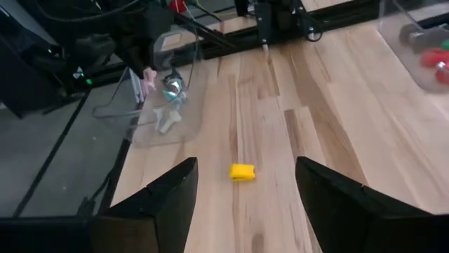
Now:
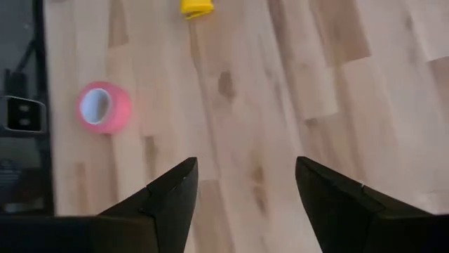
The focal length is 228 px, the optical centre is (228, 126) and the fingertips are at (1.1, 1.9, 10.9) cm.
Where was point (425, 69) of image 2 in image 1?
out of view
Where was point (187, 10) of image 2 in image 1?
[234, 175]
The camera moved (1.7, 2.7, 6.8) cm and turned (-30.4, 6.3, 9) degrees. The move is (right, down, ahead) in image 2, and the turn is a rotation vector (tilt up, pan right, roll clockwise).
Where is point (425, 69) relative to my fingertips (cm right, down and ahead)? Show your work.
In image 1: out of view, so can't triangulate
Depth by eye ≈ 21.6 cm
Right of the camera ≈ 19.0 cm
Down from the camera ≈ -5.5 cm
From the fingertips = (right, down, depth) − fingertips = (19.0, -5.5, 21.6) − (1.1, 1.9, 10.9) = (17.9, -7.4, 10.7) cm
Would closing now pinch that exact spot? no
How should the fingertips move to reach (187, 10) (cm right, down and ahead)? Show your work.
In image 1: (234, 175)
Lens distortion: small
Corrected for the turn = (234, 175) rotated by (30.4, -6.3, -9) degrees = (206, 52)
Shift in y = 52 − 10 = 42 px
Pixels from centre = 52 − 126 = -74 px
Depth = (focal length × move down − pixels from centre × move ahead) ÷ shift = (228 × 2.7 − (-74) × 6.8) ÷ 42 = (615.6 − (-503.2)) ÷ 42 = 1118.8 ÷ 42 = 26.6 cm
Right of the camera ≈ -4.8 cm
Down from the camera ≈ -13.7 cm
From the fingertips = (right, down, depth) − fingertips = (-4.8, -13.7, 26.6) − (1.1, 1.9, 10.9) = (-5.9, -15.6, 15.7) cm
Would closing now pinch that exact spot? no
